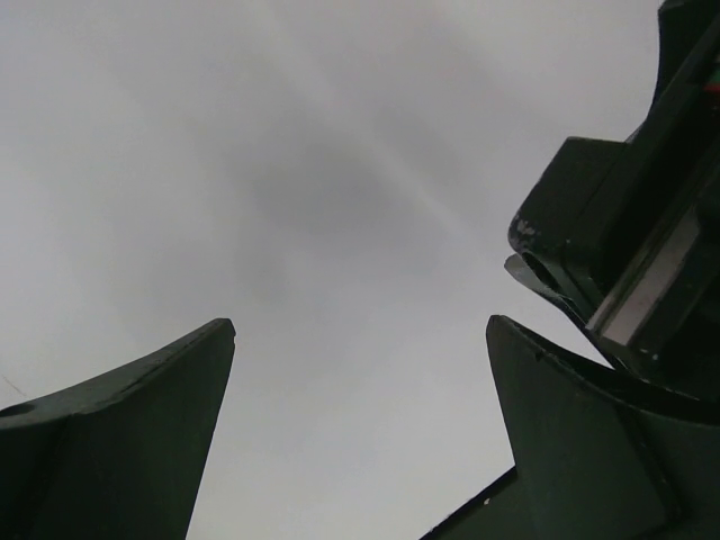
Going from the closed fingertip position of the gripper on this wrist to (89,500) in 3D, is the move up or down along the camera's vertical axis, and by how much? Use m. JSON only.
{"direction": "down", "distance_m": 0.020}

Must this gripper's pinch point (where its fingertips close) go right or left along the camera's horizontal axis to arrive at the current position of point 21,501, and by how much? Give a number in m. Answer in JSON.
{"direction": "left", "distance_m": 0.045}

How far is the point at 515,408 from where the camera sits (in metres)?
0.12

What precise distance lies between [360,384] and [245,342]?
0.307 ft

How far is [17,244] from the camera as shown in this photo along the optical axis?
13.01 inches

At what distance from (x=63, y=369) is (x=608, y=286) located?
399mm

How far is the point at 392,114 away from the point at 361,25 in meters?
0.06

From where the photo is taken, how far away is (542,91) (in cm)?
30.1

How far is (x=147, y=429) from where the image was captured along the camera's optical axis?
0.296 ft

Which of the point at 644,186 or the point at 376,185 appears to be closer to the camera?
the point at 644,186

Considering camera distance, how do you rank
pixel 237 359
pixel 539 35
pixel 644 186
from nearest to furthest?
1. pixel 644 186
2. pixel 539 35
3. pixel 237 359

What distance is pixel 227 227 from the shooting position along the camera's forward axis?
32.3 cm

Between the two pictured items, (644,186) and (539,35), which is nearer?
(644,186)

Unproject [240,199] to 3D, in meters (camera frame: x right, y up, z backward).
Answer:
(-0.090, 0.054, -0.319)

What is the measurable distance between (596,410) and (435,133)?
0.26 m

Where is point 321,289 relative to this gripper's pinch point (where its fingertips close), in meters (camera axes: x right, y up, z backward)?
(-0.030, 0.006, -0.178)

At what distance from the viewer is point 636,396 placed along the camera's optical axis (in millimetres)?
81

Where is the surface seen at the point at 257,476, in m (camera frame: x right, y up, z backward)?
(-0.087, -0.164, -0.354)

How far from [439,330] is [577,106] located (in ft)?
0.61

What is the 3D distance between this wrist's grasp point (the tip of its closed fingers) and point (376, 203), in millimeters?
181

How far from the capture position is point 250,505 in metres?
0.36

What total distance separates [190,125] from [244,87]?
0.156ft

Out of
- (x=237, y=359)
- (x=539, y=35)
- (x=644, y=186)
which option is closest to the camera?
(x=644, y=186)

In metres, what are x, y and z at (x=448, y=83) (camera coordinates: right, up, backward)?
(0.058, 0.131, -0.302)

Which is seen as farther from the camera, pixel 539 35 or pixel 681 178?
pixel 539 35

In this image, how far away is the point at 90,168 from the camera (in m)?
0.32

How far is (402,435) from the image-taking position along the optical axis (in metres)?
0.34
